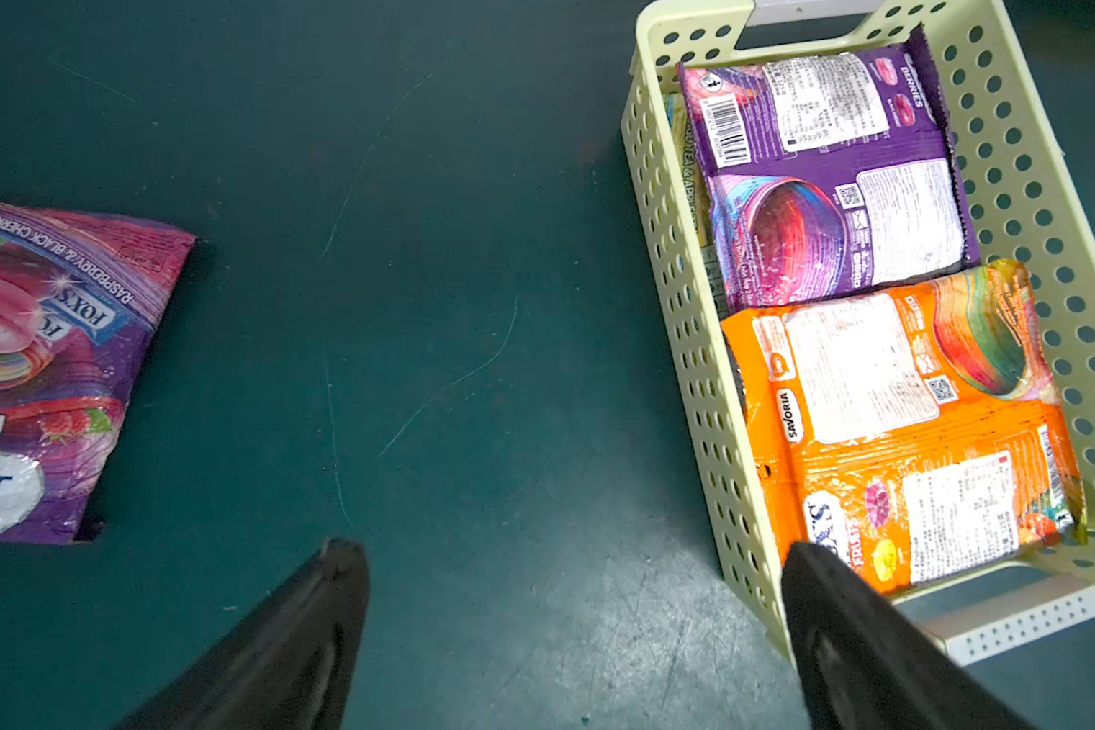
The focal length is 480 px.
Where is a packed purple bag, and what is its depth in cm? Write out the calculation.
Position in the image: (828, 176)
Endpoints: (806, 56), (855, 293)
Size in pixels = √((855 − 806)² + (293 − 56)²) = 242 px
Physical size ≈ 12.1 cm
Distance = focal length × physical size / size in pixels = 480 × 12.1 / 242 = 24.0 cm
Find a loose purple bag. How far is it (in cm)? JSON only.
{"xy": [2, 364], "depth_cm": 21.9}
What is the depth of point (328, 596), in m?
0.083
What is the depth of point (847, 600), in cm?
7.5
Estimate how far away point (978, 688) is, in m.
0.060
